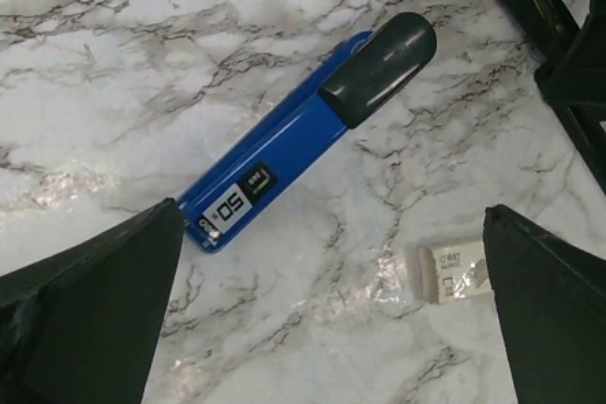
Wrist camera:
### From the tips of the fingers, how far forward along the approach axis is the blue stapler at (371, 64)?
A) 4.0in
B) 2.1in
A) 4.0in

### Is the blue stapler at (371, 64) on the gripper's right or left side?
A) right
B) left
A) right

